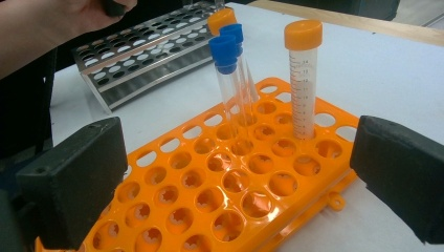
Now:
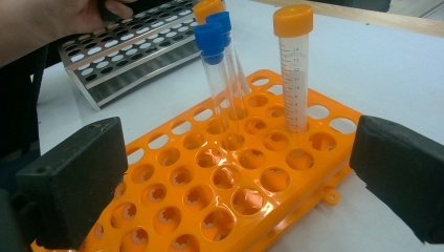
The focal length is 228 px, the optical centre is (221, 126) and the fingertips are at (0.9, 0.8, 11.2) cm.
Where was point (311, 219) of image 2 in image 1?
[317, 224]
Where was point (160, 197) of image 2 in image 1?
[171, 199]
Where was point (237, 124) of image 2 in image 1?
[247, 130]
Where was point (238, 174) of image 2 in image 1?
[247, 179]
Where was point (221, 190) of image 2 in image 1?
[231, 193]
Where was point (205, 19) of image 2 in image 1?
[219, 31]
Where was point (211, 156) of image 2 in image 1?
[220, 161]
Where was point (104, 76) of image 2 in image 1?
[116, 80]
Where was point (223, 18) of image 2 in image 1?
[236, 30]
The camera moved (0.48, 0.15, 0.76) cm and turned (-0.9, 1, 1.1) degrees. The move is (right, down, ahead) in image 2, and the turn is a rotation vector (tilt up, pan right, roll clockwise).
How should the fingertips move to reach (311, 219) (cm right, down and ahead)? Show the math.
Match in image 1: (317, 224)
Lens distortion: small
Without the rotation = (317, 224) rotated by (0.9, -1, -1.1) degrees = (314, 217)
Shift in x = 314 - 311 = 3 px, too small to triangulate
Estimated depth ~ 16.8 cm
Right of the camera = (x - centre x) * depth / focal length = (311 - 221) * 16.8 / 228 = 6.6 cm
Down from the camera = (y - centre y) * depth / focal length = (219 - 126) * 16.8 / 228 = 6.9 cm
Offset = (right, down, depth) - fingertips = (6.6, 6.9, 16.8) - (0.9, 0.8, 11.2) = (5.7, 6.1, 5.6) cm
Between the fingers? no
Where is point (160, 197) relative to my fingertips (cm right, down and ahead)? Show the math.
Match in image 1: (171, 199)
Lens distortion: small
Without the rotation = (171, 199) rotated by (0.9, -1, -1.1) degrees = (168, 196)
Shift in x = 168 - 160 = 8 px, too small to triangulate
Estimated depth ~ 15.9 cm
Right of the camera = (x - centre x) * depth / focal length = (160 - 221) * 15.9 / 228 = -4.3 cm
Down from the camera = (y - centre y) * depth / focal length = (197 - 126) * 15.9 / 228 = 5.0 cm
Offset = (right, down, depth) - fingertips = (-4.3, 5.0, 15.9) - (0.9, 0.8, 11.2) = (-5.2, 4.2, 4.7) cm
Between the fingers? no
